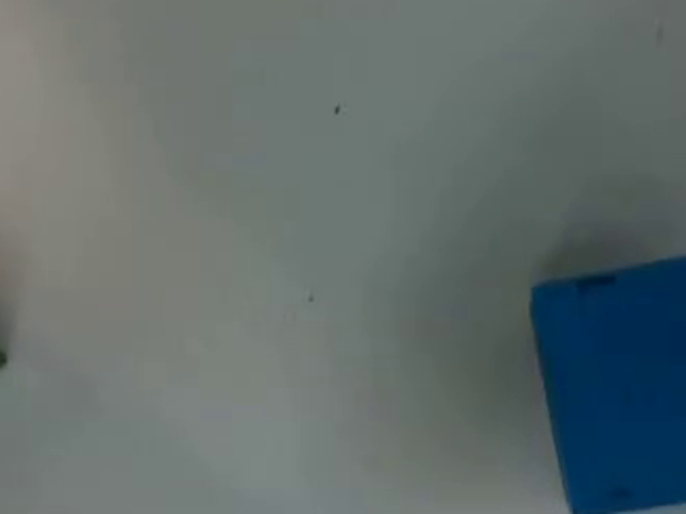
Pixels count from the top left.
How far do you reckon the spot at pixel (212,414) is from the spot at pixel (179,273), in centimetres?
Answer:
4
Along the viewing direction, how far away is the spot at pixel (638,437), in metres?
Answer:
0.25
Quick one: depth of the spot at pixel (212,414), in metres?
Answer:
0.32
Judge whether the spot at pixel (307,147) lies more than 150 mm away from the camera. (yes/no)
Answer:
yes
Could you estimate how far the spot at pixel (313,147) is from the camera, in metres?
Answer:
0.32
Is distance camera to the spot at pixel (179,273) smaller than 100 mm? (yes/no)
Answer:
no
